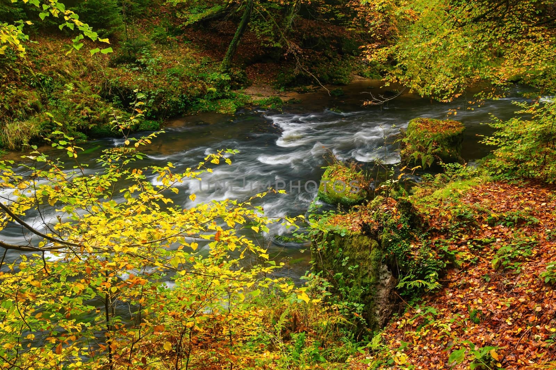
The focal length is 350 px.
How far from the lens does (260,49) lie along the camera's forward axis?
66.6 feet

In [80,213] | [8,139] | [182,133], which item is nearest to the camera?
[80,213]

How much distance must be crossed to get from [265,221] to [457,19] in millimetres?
6519

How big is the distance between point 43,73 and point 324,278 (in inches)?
517

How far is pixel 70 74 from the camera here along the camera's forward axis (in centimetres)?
1335

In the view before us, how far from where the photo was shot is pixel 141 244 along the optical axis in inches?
102

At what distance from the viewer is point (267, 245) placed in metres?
7.27

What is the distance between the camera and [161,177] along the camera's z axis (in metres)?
3.94

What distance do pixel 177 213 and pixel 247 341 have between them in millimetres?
1842

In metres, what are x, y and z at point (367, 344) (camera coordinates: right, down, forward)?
(1.06, 1.89, 4.10)

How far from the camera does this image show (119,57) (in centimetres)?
1535

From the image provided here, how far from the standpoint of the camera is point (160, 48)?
17500 mm

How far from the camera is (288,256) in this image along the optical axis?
268 inches

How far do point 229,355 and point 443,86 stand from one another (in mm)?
7264

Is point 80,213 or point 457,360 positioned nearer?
point 457,360

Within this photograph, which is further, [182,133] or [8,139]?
[182,133]

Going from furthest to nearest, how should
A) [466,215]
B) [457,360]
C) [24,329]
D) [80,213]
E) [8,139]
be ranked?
[8,139] > [80,213] > [466,215] > [24,329] > [457,360]

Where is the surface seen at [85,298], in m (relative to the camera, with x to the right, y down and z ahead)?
(-1.94, 1.15, 3.49)

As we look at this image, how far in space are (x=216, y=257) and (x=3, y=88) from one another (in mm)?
11767

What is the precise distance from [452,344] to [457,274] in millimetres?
1093

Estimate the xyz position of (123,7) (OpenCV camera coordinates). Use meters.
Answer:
(-7.12, -8.18, 15.95)

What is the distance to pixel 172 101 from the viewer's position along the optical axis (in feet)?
48.6
